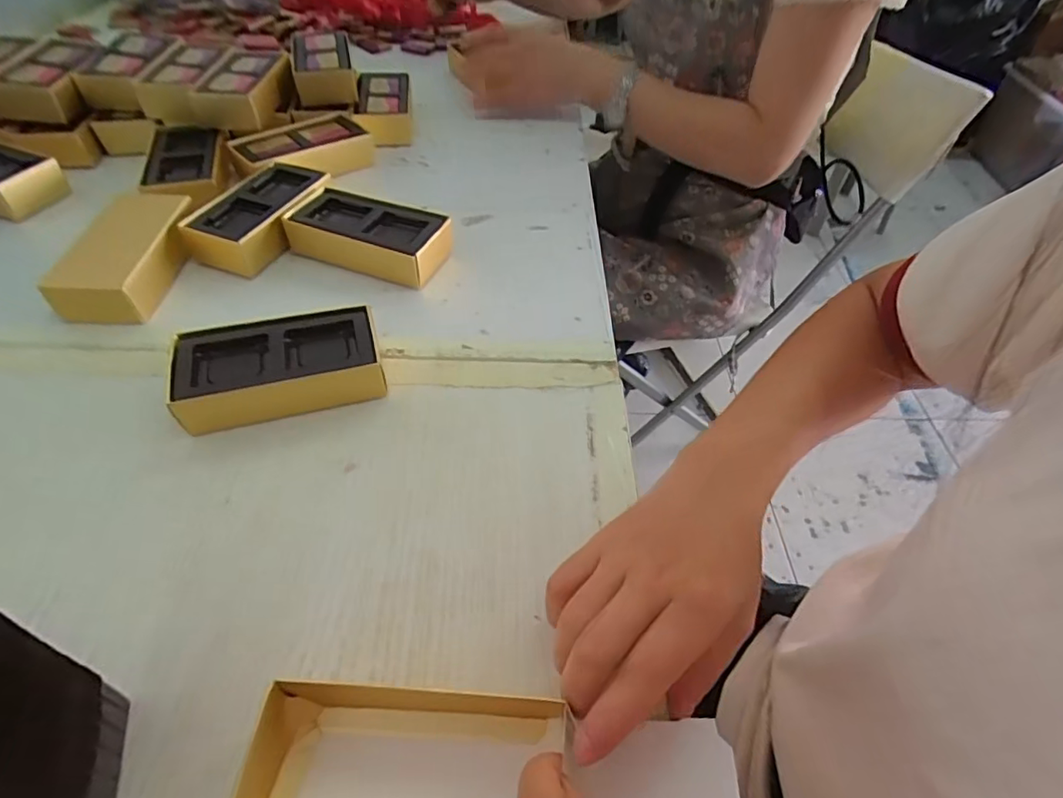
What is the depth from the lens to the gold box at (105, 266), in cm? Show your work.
Edge pixels: (187, 196), (73, 322)
True span across the line of sight ≈ 12.5 cm
Span in pixels = sqrt((187 - 73)^2 + (322 - 196)^2) = 170 px
Focal length ≈ 550 px
Depth = focal length * true span / span in pixels = 550 * 12.5 / 170 = 40.4 cm
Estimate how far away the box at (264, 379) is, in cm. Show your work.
Edge pixels: (167, 393), (378, 351)
True span across the line of sight ≈ 13.2 cm
Span in pixels = sqrt((378 - 167)^2 + (393 - 351)^2) = 215 px
Depth = focal length * true span / span in pixels = 550 * 13.2 / 215 = 33.8 cm
